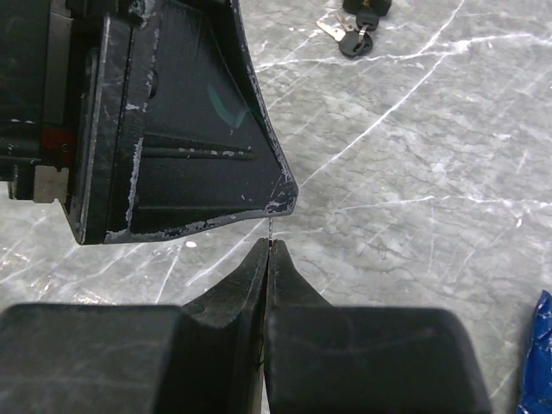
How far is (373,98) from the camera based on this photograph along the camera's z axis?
321 mm

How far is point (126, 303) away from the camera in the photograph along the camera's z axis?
0.26m

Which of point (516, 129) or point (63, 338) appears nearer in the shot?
point (63, 338)

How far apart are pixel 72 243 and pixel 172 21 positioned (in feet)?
0.79

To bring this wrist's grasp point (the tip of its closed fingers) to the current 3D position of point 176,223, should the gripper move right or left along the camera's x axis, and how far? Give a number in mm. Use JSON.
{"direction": "left", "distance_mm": 27}

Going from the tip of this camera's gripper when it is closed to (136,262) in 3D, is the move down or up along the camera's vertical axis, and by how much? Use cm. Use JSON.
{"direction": "down", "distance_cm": 2.7}

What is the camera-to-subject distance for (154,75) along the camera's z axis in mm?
88

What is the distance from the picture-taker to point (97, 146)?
2.85 inches

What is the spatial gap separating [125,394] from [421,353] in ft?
0.09

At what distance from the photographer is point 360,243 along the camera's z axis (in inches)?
11.34

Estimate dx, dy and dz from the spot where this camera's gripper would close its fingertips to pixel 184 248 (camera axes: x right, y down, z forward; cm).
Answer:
(-7.4, 1.7, 12.5)

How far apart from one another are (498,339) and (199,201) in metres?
0.29

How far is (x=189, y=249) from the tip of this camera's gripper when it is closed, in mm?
144

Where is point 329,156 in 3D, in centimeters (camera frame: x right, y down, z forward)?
(4.3, -4.3, 30.4)

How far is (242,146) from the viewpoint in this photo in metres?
0.12

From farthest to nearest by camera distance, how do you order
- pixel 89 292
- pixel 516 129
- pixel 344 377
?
pixel 516 129 > pixel 89 292 > pixel 344 377

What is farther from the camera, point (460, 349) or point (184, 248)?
point (184, 248)

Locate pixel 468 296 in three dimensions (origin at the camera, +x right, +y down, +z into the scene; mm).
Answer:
(159, 77, 286)

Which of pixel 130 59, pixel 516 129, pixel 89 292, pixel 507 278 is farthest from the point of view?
pixel 516 129

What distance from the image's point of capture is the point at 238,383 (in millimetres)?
63

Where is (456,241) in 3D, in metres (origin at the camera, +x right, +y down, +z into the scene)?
(0.153, 0.032, 0.296)

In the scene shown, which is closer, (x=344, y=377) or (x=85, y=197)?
(x=344, y=377)

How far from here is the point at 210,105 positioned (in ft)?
0.34

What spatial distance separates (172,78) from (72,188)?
0.126 feet

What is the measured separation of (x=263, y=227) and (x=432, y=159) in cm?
16.9

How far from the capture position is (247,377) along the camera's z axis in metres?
0.07

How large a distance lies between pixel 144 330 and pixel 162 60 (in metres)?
0.08
